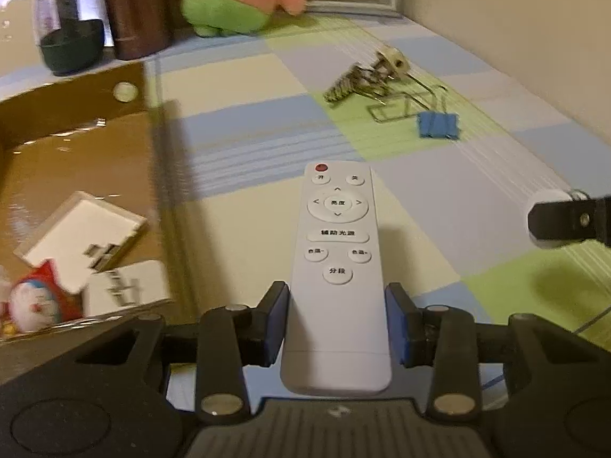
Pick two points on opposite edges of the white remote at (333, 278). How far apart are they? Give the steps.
Actual size ≈ 3.6 cm
Opposite edges: (291, 278), (382, 278)
Apparent size = 382 - 291 = 91 px
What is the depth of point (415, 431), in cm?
5.4
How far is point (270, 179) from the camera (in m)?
0.34
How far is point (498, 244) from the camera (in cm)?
28.3
